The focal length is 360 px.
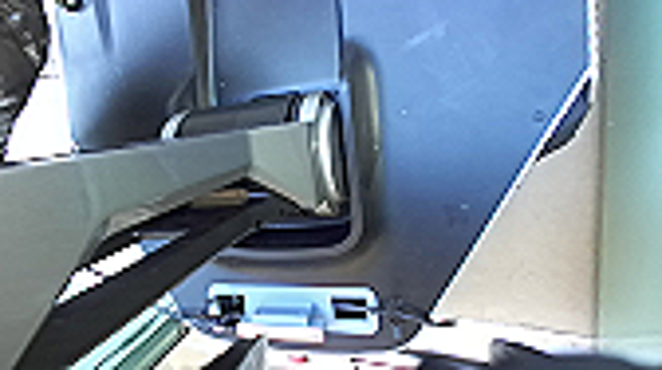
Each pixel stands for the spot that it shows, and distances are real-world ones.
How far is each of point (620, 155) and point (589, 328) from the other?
0.304 meters

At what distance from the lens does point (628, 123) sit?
1.813ft

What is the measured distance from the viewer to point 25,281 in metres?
0.110

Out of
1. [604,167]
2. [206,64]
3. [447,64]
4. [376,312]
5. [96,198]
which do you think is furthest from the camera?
[604,167]

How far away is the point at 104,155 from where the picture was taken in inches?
5.58

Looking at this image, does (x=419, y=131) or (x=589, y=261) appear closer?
(x=419, y=131)

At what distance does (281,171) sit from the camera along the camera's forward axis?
275 mm

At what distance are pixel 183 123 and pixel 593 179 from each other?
62.7 cm

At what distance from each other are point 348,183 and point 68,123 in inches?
17.78

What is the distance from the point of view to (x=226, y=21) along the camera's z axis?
46.5 cm

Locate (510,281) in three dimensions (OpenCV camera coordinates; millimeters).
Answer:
(329, 177, 651)

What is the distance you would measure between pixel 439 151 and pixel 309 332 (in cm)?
26.5

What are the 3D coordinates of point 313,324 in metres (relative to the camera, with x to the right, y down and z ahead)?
(-0.020, 0.170, 0.432)

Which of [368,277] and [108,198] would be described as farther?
[368,277]

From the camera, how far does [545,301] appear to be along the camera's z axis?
635 mm

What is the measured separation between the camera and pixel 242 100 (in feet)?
1.515

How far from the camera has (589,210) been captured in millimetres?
597

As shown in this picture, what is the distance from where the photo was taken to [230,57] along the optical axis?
46.5 centimetres

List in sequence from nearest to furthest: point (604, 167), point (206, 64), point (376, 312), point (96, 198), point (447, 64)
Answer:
point (96, 198) < point (447, 64) < point (376, 312) < point (206, 64) < point (604, 167)

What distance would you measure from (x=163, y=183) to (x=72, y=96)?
48.4 cm

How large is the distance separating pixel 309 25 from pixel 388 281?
308 millimetres

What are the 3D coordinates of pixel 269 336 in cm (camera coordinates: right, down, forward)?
(-7.7, 19.4, 45.6)

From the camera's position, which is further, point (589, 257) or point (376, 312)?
point (589, 257)
